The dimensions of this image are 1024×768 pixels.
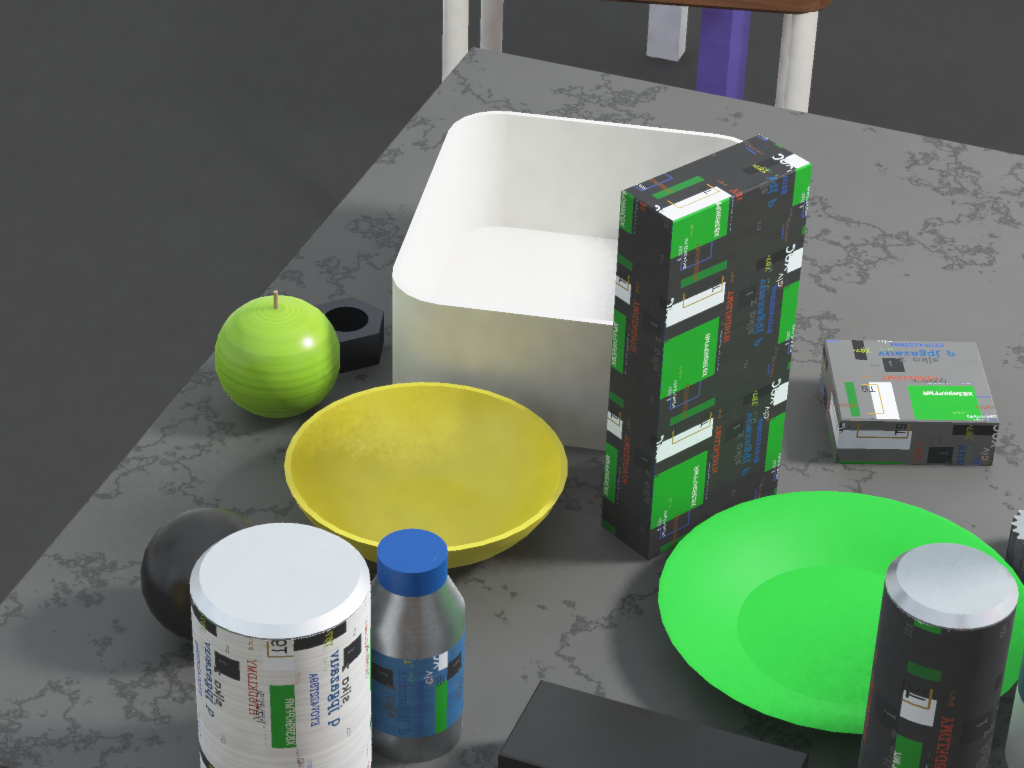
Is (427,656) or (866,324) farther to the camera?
(866,324)

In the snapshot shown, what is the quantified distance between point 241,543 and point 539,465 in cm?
23.4

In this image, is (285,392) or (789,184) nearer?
(789,184)

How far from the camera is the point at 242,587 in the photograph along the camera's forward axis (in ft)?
3.38

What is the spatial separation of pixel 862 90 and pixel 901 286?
209.8 cm

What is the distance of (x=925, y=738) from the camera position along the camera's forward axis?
102.5 cm

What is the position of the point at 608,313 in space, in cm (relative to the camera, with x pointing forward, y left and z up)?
(140.0, -5.3, 3.9)

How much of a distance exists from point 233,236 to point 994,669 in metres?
2.21

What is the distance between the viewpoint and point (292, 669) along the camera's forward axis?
102.2 cm

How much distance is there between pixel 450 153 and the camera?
55.44 inches

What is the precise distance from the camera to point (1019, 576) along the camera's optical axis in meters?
1.22

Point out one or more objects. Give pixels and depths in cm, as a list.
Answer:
- box (702, 340): 117.1 cm
- plate (799, 600): 119.9 cm

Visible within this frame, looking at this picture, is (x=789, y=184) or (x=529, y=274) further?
(x=529, y=274)

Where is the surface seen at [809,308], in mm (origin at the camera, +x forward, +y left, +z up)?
(1415, -166, 42)

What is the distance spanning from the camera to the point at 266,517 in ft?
4.09

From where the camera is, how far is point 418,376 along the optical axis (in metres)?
1.30

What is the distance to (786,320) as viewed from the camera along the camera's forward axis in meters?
1.21

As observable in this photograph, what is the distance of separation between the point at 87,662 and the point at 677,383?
300 millimetres
